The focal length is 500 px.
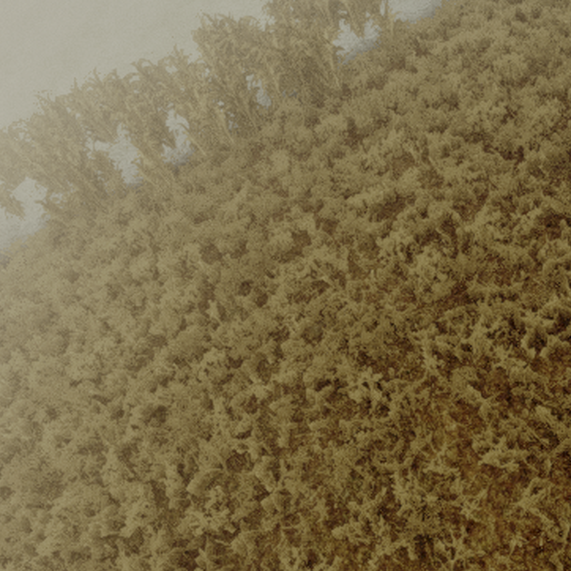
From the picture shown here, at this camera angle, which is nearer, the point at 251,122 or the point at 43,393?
the point at 43,393

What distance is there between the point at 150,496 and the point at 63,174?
789 centimetres

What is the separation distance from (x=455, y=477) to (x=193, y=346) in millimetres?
4448

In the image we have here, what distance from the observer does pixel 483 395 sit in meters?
7.07

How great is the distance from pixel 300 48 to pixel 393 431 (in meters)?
7.64

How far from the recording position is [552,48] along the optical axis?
949 cm

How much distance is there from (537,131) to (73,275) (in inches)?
386

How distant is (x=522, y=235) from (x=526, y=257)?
61cm

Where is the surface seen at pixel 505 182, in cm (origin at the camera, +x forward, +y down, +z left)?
(802, -168, -348)

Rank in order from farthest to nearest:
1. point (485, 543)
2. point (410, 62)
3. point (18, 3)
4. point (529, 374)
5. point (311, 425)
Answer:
1. point (18, 3)
2. point (410, 62)
3. point (311, 425)
4. point (529, 374)
5. point (485, 543)

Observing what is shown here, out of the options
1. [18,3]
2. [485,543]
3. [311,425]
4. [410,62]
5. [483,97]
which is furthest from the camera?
[18,3]

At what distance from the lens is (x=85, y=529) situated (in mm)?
8049

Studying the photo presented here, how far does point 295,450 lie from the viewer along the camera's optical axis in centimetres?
764

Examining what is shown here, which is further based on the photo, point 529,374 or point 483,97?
point 483,97

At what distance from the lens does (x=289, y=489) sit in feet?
22.9

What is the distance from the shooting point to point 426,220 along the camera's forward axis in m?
8.25

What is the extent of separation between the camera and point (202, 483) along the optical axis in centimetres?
782

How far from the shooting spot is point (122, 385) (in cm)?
912

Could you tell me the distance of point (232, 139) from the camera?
1129 centimetres

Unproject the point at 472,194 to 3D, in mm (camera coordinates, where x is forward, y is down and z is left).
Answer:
(8343, -1540, -3069)

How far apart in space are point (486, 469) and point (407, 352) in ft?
5.56

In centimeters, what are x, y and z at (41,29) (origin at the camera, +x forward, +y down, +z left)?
(2291, -1269, 1207)

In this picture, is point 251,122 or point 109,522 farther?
point 251,122
